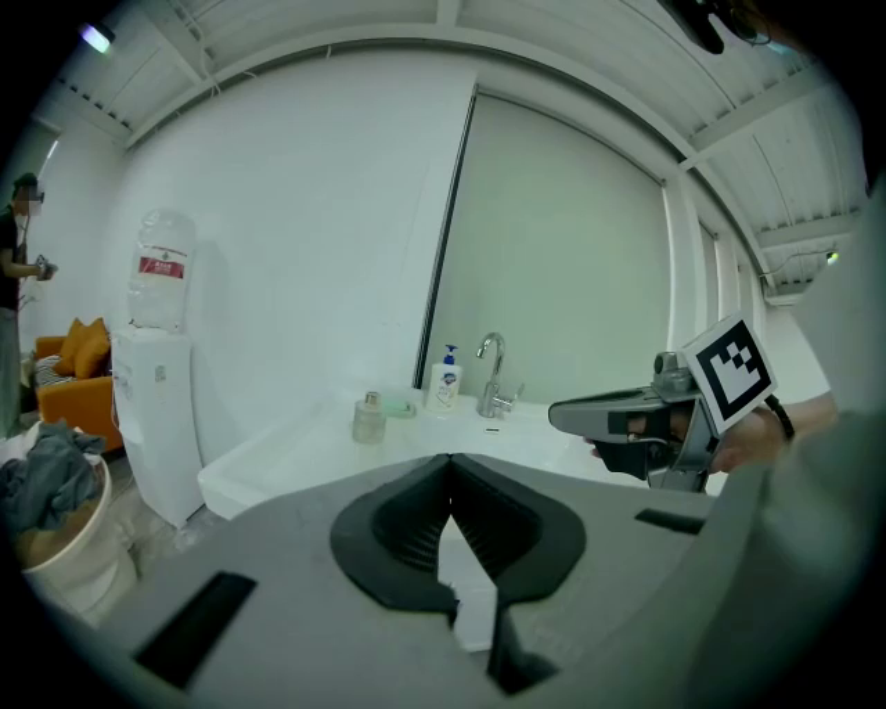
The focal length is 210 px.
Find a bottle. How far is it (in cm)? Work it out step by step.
Pixel: (445, 373)
Endpoints: (439, 410), (452, 345)
Size in pixels = sqrt((452 - 439)**2 + (410 - 345)**2) = 66 px
Real size ~ 19.8 cm
Depth = focal length * real size / size in pixels = 210 * 19.8 / 66 = 63.0 cm
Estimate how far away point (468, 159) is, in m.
0.804
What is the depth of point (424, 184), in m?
0.633
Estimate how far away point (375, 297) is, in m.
0.646
